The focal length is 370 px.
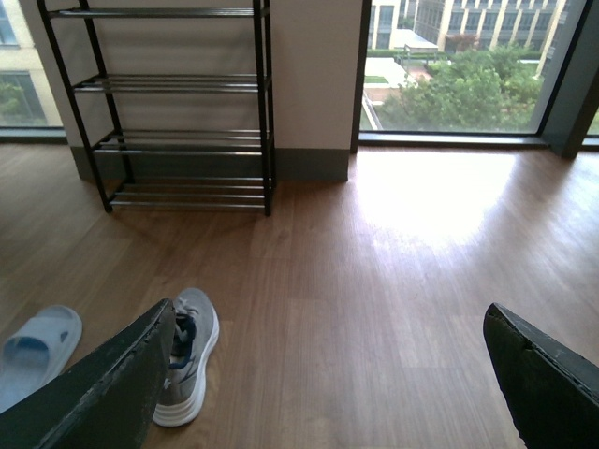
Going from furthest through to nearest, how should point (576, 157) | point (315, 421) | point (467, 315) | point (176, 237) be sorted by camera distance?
point (576, 157) > point (176, 237) > point (467, 315) > point (315, 421)

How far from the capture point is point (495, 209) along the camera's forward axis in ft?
3.859

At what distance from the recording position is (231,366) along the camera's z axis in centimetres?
67.1

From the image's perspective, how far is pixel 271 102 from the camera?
3.697 ft

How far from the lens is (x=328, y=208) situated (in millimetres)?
1161

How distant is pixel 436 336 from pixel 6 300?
0.906 metres

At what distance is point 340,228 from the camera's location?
41.70 inches

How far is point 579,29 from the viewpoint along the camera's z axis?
1.429 metres

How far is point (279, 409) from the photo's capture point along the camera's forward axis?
60.7 cm

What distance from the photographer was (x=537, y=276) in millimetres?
891

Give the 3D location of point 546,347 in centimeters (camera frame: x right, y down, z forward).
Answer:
(5.3, 2.5, 7.9)

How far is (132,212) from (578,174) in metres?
1.621

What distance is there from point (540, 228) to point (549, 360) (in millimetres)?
1199

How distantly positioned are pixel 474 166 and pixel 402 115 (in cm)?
38.6

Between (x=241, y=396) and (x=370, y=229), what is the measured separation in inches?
23.43

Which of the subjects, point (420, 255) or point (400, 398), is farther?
point (420, 255)

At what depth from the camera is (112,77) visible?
1.072 m

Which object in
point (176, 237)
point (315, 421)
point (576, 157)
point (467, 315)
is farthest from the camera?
point (576, 157)

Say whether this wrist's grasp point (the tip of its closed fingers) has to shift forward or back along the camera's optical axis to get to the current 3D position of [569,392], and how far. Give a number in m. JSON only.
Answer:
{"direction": "back", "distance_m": 0.030}

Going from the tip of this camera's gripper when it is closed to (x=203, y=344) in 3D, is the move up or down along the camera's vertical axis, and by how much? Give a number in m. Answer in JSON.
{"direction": "down", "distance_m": 0.173}

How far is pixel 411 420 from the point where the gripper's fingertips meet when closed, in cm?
59.7

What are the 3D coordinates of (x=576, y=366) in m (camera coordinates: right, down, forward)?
(0.055, 0.027, 0.074)

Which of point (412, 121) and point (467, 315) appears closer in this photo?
point (467, 315)

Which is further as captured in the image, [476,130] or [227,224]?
[476,130]

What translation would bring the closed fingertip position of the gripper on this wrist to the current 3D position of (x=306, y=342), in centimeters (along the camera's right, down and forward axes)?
(0.5, 19.7, 61.7)

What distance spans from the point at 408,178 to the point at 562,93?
0.805 meters

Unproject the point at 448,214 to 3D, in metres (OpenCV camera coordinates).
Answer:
(0.457, -0.044, 1.141)
